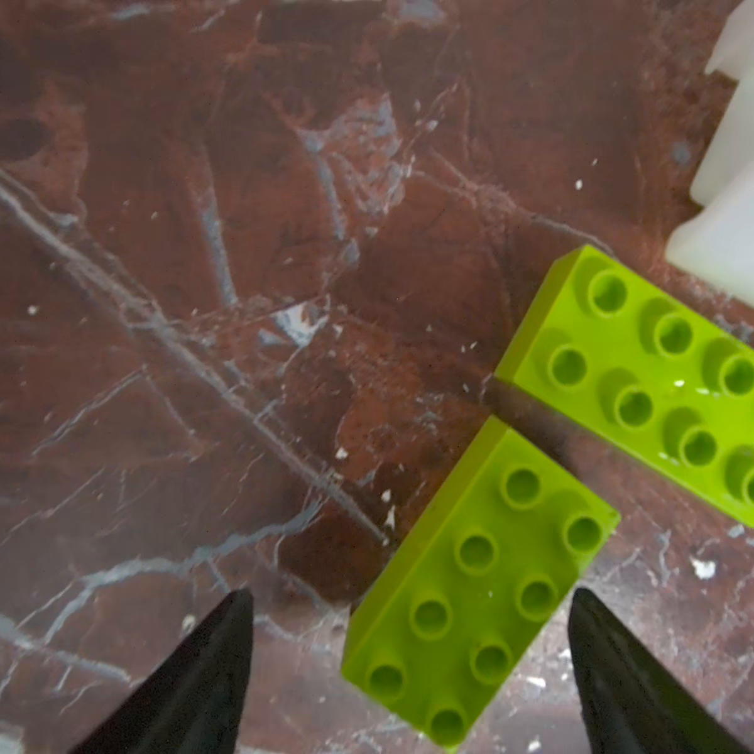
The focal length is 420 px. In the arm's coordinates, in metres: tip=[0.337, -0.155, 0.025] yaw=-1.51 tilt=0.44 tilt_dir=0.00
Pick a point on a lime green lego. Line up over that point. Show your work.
Lime green lego: pixel (506, 538)
Going straight down, the gripper lands at: (406, 620)
Offset right in the image ≈ 0.021 m
Offset up in the image ≈ 0.019 m
Image right, in the arm's axes = (cos(yaw), sin(yaw)) = (cos(-1.51), sin(-1.51)) = (0.061, -0.998)
Image up, in the arm's axes = (-sin(yaw), cos(yaw)) = (0.998, 0.061)
Move = offset right · image right + offset up · image up = 0.021 · (0.061, -0.998) + 0.019 · (0.998, 0.061) = (0.020, -0.020) m
Goal = tip + move = (0.337, -0.155) + (0.020, -0.020) = (0.357, -0.175) m
Length of the move = √(0.020² + (-0.020)²) = 0.028 m
Lined up before moving (within 0.02 m)? 0.028 ≥ 0.02, so no
